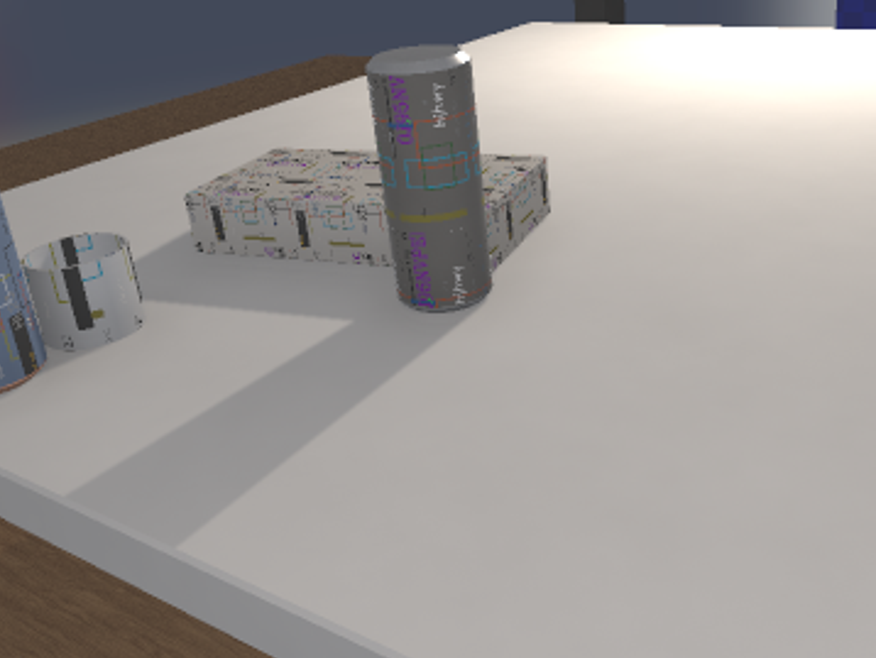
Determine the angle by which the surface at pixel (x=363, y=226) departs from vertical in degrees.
0
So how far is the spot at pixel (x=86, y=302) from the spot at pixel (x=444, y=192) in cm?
19
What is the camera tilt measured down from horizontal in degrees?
26
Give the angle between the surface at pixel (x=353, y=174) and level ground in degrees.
0
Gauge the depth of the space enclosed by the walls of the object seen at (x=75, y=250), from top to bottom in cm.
4
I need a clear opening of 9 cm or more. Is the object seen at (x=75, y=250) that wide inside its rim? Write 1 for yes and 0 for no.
0
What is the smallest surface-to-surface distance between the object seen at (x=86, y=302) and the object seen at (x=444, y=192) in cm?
14
